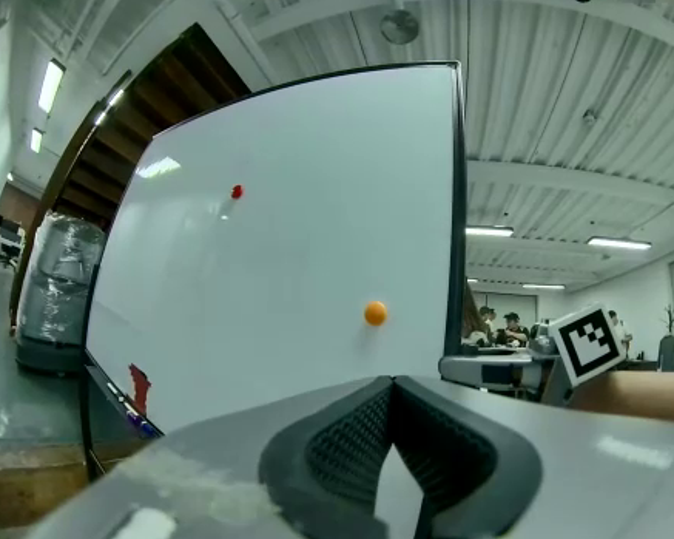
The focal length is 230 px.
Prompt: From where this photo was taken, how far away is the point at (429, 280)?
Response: 27.4 cm

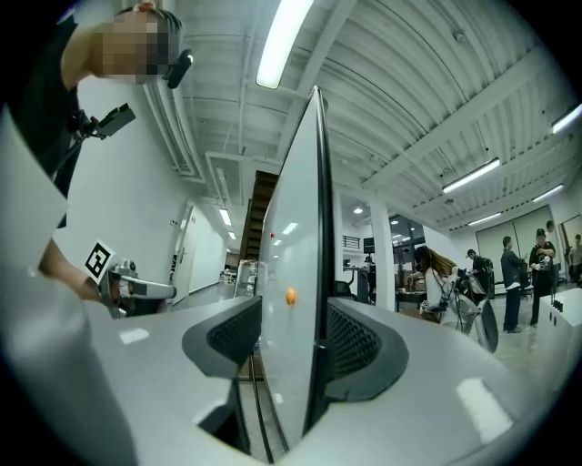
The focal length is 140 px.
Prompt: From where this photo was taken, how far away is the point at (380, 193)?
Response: 241.7 cm

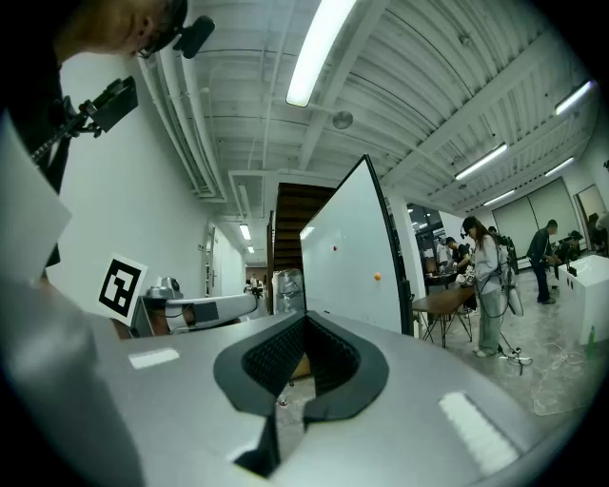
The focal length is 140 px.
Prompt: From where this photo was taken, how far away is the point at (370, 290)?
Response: 59.6 cm

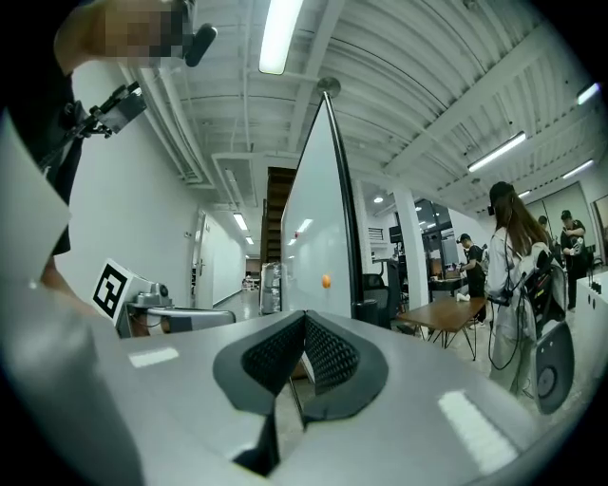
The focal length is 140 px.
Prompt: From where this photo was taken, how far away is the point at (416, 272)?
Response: 195.5 cm

